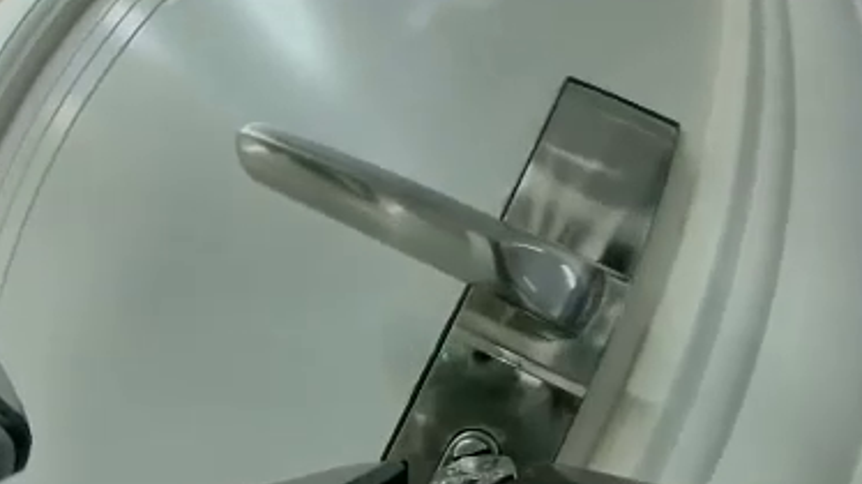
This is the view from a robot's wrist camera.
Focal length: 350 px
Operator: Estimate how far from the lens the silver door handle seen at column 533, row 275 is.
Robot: The depth is 9.2 cm.
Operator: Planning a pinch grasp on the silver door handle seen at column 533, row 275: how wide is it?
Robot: 1.9 cm or so.
